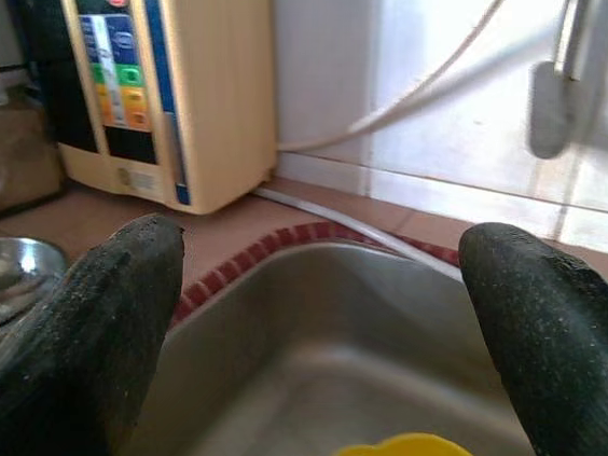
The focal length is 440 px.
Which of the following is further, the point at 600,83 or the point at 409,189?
the point at 409,189

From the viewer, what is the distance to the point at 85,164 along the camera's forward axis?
0.47 metres

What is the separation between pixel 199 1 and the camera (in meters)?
0.35

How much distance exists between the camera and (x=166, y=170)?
0.41m

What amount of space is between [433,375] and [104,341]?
0.42 m

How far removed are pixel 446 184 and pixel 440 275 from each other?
11.0 centimetres

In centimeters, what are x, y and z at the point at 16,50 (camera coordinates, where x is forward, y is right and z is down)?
(44.7, -31.1, -19.2)

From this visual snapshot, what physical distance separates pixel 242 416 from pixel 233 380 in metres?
0.04

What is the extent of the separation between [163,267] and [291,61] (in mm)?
440

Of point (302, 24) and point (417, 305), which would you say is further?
point (302, 24)

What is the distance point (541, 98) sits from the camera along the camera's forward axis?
306mm

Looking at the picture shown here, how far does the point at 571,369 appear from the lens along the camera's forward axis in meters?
0.06

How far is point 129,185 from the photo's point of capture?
0.44 metres

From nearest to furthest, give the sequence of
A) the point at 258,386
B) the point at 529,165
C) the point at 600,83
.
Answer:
the point at 600,83
the point at 529,165
the point at 258,386

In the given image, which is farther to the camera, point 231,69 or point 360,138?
point 360,138

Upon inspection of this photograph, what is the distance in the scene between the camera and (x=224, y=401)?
40.3cm

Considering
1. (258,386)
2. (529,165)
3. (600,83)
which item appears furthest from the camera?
(258,386)

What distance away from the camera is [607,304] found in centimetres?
6.3

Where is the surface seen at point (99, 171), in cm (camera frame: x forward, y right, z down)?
(46.0, -22.3, -6.1)

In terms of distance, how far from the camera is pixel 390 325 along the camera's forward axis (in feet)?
1.42

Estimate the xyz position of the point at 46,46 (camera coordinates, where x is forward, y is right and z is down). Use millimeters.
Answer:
(422, -263, -185)

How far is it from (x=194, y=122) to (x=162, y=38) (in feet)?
0.24

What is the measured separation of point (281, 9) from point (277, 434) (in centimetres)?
43.9
